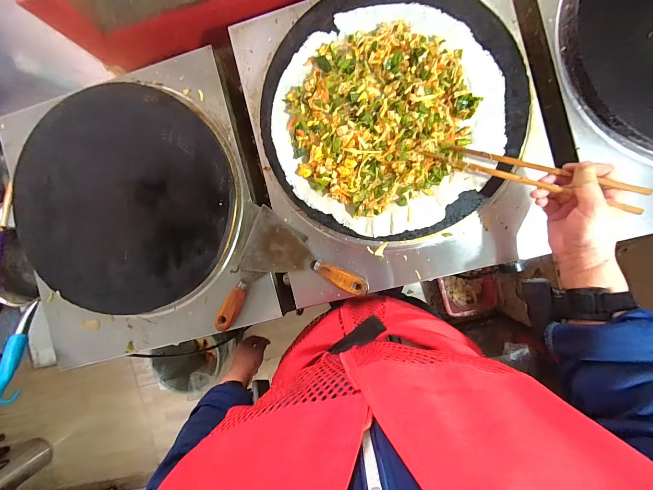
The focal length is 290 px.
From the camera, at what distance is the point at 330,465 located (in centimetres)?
18.2

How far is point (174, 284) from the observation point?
0.51m

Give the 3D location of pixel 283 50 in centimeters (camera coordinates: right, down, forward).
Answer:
(-6.7, -30.4, 45.7)

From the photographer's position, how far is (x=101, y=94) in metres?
0.48

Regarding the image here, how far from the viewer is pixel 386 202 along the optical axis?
17.30 inches

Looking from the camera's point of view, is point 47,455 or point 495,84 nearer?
point 495,84

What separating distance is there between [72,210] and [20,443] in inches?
70.95

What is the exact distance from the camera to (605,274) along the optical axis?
33.1 cm

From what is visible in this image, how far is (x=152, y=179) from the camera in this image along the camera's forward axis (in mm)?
497

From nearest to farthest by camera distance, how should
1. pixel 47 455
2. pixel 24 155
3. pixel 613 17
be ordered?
pixel 613 17, pixel 24 155, pixel 47 455

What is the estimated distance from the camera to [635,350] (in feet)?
0.95

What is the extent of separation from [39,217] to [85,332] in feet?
0.72

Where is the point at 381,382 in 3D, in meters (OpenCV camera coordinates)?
(0.044, 0.109, 0.232)

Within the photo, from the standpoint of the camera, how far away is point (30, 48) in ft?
1.91

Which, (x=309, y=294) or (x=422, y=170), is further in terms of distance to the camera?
(x=309, y=294)

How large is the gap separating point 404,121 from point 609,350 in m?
0.36

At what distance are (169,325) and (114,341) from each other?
4.44 inches

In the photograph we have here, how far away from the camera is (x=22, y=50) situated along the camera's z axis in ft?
1.91

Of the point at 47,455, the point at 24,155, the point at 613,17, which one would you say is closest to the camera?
the point at 613,17

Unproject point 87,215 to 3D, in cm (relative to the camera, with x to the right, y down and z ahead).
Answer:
(-41.1, -5.0, 50.3)

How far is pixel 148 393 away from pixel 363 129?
1.59 metres

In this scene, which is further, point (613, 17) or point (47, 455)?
point (47, 455)

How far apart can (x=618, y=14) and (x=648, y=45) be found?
0.195 ft
